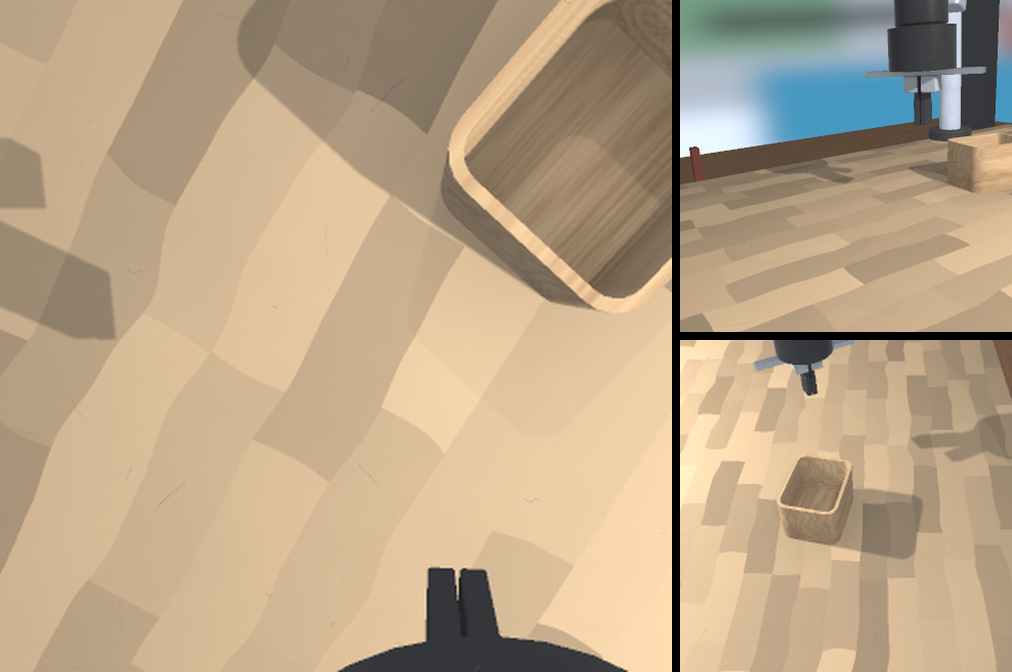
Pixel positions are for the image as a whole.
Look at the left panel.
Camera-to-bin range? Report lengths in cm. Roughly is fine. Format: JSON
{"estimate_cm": 20}
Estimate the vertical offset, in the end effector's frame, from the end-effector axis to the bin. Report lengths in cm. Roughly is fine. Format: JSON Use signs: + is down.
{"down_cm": -13}
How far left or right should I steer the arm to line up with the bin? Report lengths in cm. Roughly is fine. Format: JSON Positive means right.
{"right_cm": 7}
